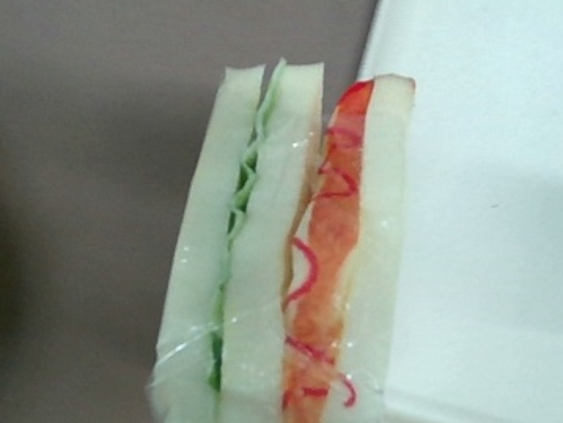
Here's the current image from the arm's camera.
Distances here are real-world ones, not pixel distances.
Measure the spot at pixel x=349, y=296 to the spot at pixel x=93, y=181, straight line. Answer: ~232 millimeters
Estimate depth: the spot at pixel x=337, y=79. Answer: ~301 millimeters
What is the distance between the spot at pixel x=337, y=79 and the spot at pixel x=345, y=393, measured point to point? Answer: ~206 millimeters
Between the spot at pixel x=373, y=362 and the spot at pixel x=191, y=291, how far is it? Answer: ~43 millimeters
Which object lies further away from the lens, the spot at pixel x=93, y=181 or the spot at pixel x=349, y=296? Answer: The spot at pixel x=93, y=181
